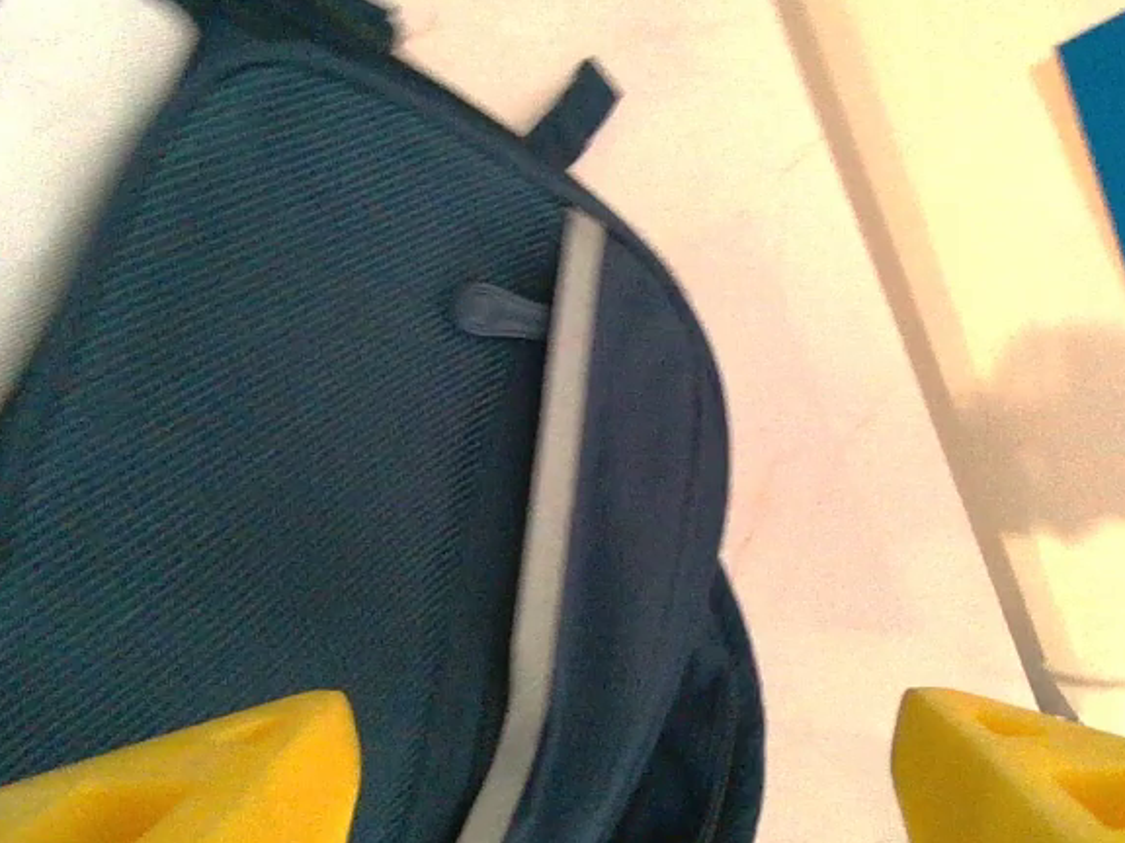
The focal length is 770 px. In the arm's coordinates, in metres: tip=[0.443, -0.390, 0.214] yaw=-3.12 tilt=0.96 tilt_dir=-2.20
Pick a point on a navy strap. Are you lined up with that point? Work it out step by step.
Navy strap: pixel (569, 123)
Going straight down, the gripper lands at: (331, 698)
Offset right in the picture ≈ 0.117 m
Offset up in the picture ≈ 0.247 m
Picture right, in the arm's axes = (cos(yaw), sin(yaw)) = (cos(-3.12), sin(-3.12)) = (-1.000, -0.022)
Picture up, in the arm's axes = (-sin(yaw), cos(yaw)) = (0.022, -1.000)
Move = offset right × picture right + offset up × picture up = 0.117 × (-1.000, -0.022) + 0.247 × (0.022, -1.000) = (-0.112, -0.250) m
Goal = tip + move = (0.443, -0.390) + (-0.112, -0.250) = (0.331, -0.640) m
Length of the move = √((-0.112)² + (-0.250)²) = 0.274 m
Lined up (within 0.02 m)? 0.274 ≥ 0.02, so no
